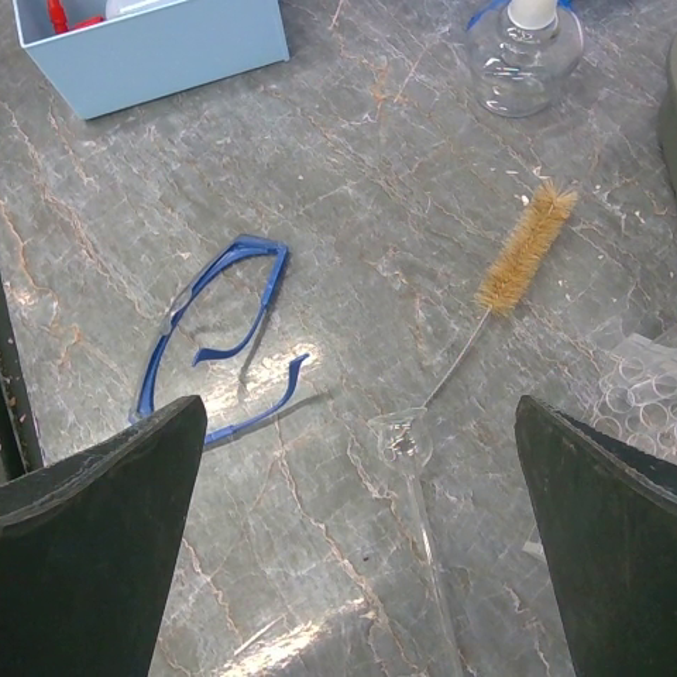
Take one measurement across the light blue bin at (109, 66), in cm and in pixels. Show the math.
Real size ≈ 17.2 cm
Edge pixels: (33, 59), (285, 59)
Size in the image = 285 − 33 = 252 px
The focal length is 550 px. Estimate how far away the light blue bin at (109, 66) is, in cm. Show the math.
Depth = focal length × real size / size in the image = 550 × 17.2 / 252 = 37.5 cm
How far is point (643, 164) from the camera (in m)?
0.378
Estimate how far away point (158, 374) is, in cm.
34.8
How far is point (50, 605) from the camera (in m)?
0.078
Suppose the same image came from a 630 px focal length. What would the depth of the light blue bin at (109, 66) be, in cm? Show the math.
Depth = focal length × real size / size in the image = 630 × 17.2 / 252 = 43.0 cm
